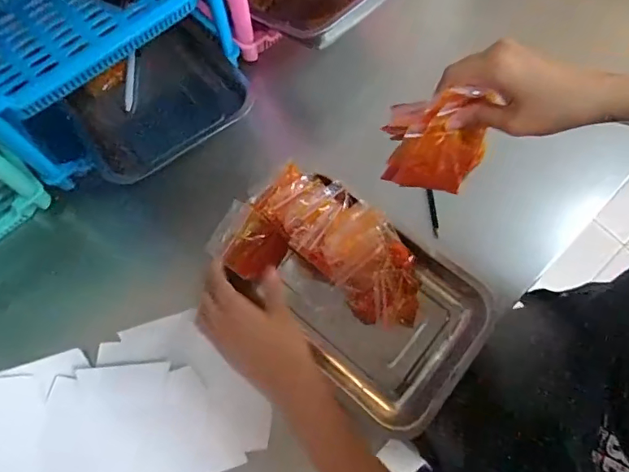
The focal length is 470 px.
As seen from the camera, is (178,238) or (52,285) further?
(178,238)

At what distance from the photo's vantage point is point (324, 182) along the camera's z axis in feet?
1.96

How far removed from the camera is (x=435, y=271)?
573 mm

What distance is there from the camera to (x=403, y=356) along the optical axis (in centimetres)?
56.1

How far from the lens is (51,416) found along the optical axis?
0.54 metres

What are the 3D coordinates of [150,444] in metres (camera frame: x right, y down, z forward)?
(-0.176, 0.225, 0.525)

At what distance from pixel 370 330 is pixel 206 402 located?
0.21 m

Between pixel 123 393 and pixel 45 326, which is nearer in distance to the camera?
pixel 123 393

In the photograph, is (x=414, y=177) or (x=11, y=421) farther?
(x=11, y=421)

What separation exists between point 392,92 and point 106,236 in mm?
548

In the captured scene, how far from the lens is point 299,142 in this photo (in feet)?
2.82

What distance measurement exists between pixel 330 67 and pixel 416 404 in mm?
553

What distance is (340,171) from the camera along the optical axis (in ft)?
2.96

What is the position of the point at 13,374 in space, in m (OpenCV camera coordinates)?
(-0.342, 0.156, 0.557)

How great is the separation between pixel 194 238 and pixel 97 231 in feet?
0.55

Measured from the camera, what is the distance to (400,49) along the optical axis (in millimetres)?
831

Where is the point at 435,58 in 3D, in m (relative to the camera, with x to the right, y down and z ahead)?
(0.231, -0.335, 0.874)

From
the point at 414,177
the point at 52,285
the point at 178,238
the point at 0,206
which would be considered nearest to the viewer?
the point at 414,177

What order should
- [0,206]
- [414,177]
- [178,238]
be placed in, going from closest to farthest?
[414,177]
[0,206]
[178,238]

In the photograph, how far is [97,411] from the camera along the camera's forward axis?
54.4cm

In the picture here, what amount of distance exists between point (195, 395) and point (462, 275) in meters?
0.34

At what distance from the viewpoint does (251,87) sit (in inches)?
30.84

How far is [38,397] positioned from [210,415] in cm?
19.7
